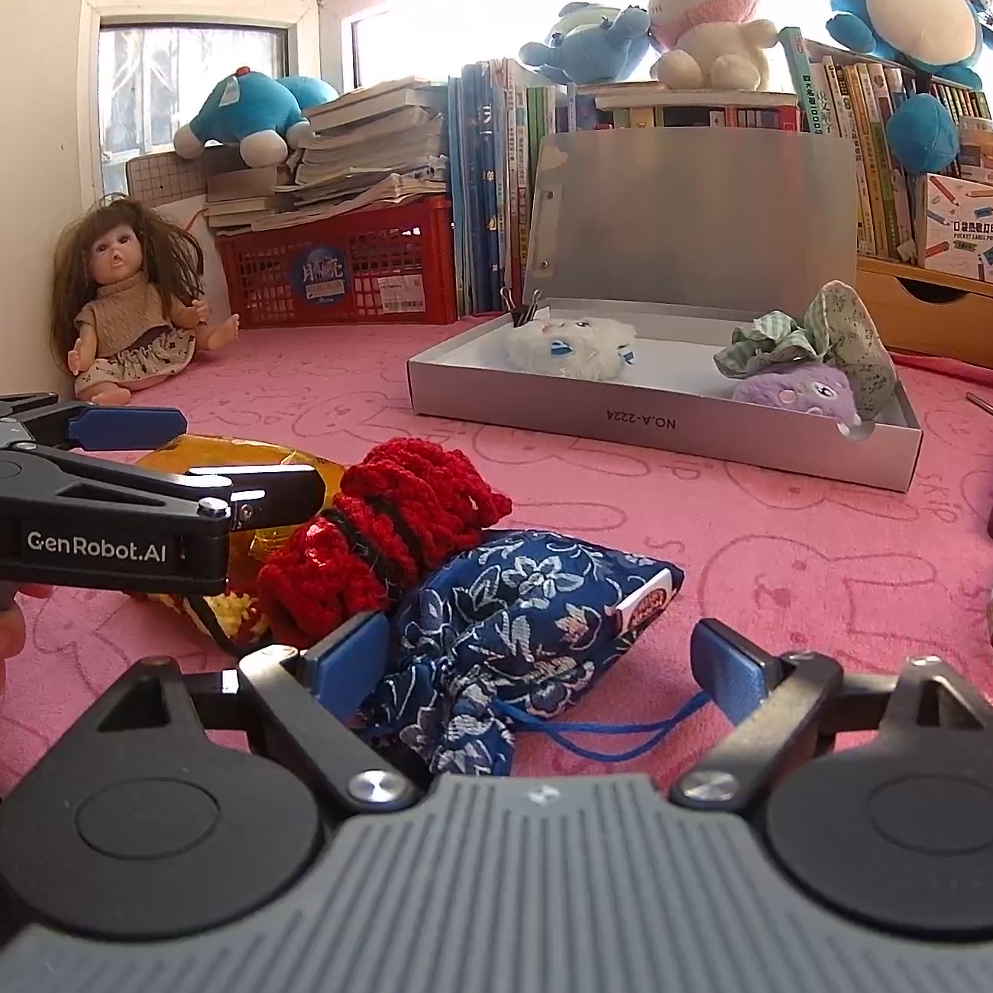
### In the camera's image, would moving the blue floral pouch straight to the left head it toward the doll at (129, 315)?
Yes.

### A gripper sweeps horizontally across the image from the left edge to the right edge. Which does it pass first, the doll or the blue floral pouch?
The doll.

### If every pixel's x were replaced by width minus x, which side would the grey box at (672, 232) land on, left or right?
Left.

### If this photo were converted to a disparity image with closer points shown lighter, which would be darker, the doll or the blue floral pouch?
The doll.

